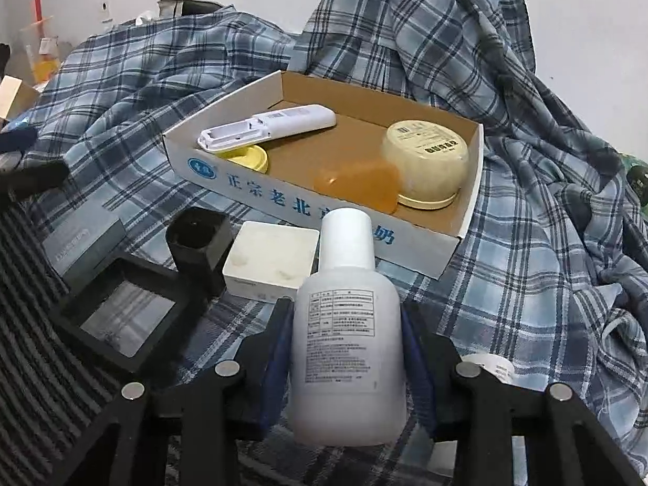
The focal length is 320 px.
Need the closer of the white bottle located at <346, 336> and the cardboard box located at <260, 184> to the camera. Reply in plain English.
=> The white bottle is nearer the lens.
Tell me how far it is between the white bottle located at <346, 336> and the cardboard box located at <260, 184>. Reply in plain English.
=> That's roughly 0.145 metres.
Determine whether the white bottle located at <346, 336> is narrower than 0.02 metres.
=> no
